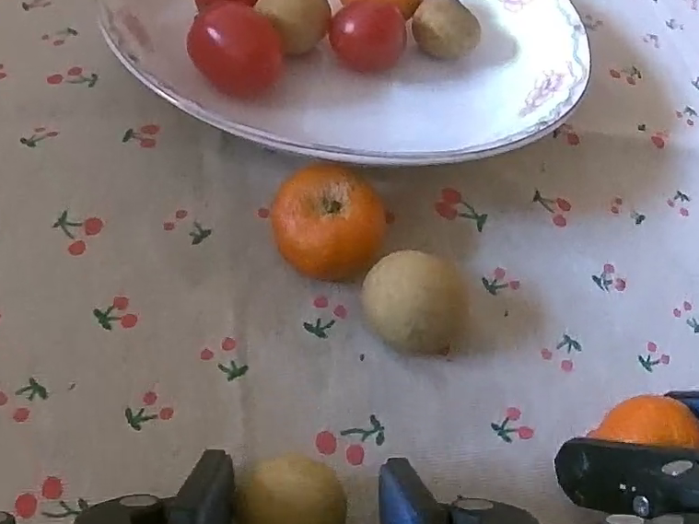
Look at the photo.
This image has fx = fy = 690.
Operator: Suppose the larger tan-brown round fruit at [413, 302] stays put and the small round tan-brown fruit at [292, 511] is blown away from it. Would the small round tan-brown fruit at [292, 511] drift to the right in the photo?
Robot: No
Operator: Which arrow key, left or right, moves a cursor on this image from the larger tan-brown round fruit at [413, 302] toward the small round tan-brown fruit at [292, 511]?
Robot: Left
